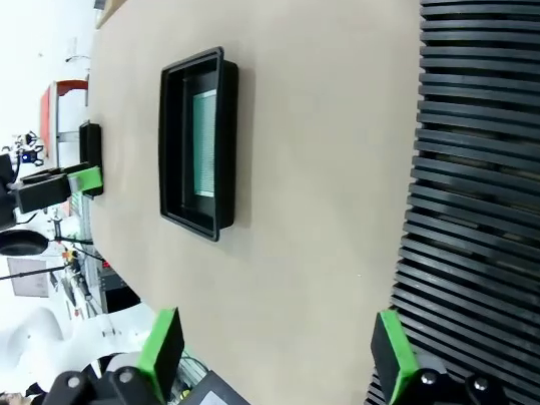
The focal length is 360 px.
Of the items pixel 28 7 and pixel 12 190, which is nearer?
pixel 12 190

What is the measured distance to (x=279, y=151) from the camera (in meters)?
0.315

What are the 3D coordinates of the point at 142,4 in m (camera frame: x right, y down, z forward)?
(-0.225, -0.352, 0.543)

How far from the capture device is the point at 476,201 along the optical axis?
0.168 meters

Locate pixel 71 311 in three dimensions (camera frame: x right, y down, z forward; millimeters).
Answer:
(-1443, 774, 2249)

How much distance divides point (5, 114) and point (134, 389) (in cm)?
352.0

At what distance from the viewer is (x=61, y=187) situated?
351mm

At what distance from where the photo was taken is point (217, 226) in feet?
1.129

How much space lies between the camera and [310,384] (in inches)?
12.27

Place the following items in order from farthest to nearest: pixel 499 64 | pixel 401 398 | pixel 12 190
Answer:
pixel 12 190, pixel 499 64, pixel 401 398

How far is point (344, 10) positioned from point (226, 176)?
0.621 feet

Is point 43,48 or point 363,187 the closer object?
point 363,187

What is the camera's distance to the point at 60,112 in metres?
2.828

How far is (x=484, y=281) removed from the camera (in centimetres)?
16.6

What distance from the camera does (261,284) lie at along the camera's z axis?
353 mm

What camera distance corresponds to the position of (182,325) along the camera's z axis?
513 mm

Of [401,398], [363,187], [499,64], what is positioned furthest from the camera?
[363,187]

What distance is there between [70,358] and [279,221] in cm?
72.0

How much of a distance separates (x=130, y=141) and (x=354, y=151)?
47.7cm

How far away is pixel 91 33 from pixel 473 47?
11.990ft

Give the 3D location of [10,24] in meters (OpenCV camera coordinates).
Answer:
(-2.377, -1.665, 2.389)

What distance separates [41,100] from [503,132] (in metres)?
2.552

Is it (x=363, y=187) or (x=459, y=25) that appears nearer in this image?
(x=459, y=25)
